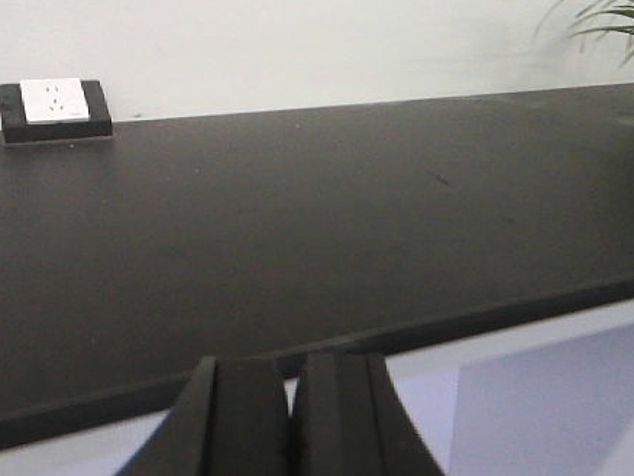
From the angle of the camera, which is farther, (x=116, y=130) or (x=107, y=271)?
(x=116, y=130)

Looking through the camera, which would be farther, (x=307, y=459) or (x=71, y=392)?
(x=71, y=392)

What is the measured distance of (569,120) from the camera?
119.0 cm

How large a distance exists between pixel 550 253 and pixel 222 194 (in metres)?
0.346

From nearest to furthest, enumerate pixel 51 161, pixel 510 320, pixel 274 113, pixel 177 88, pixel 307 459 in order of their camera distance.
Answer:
pixel 307 459, pixel 510 320, pixel 51 161, pixel 177 88, pixel 274 113

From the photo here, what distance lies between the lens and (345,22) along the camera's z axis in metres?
1.179

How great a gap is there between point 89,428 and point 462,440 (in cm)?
84.4

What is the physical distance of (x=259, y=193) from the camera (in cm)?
79.9

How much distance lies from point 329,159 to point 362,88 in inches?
14.11

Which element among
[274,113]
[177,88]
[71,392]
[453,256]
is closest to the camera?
[71,392]

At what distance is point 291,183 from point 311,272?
0.235 m

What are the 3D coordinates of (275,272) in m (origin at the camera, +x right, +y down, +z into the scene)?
(-0.036, 0.030, 0.619)

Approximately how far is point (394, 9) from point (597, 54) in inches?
19.85

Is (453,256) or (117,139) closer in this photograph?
(453,256)

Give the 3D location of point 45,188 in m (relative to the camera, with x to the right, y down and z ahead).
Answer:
(-0.301, -0.055, 0.788)

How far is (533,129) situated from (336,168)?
392mm

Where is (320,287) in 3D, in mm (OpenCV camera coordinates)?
(3, 41, 596)

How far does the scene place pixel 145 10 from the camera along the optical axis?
102.3 cm

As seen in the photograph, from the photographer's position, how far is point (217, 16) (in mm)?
1075

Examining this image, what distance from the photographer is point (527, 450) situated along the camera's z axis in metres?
1.036

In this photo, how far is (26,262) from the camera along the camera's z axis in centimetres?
61.3

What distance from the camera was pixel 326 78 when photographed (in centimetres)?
120.5

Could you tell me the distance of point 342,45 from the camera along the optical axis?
3.919 feet
